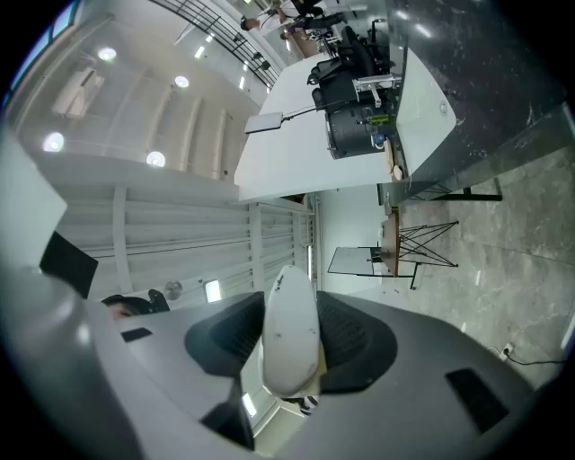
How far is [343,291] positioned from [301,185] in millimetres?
5039

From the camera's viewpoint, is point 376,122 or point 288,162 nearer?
point 376,122

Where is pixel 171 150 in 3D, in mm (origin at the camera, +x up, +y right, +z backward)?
(2957, -4503, -3842)

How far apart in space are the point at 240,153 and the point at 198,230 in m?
6.580

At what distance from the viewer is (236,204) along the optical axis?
226.3 cm

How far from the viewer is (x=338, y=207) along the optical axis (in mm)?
5107

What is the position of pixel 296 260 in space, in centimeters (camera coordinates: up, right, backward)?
(-103.3, 24.6, -418.8)

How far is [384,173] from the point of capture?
1.091 metres

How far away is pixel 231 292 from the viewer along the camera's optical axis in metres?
2.130

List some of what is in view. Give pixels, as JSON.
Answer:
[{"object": "white soap dish", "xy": [289, 332]}]

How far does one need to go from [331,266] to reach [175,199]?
3.139 m

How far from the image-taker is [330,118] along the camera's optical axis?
1415 millimetres

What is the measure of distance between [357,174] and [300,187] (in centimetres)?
62.9

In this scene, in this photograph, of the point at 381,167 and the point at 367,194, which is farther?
the point at 367,194

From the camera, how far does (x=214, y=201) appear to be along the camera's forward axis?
1.923m

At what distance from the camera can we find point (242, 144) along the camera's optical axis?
6722 mm

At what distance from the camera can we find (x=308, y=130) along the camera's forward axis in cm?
233.9

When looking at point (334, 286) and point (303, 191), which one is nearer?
point (303, 191)
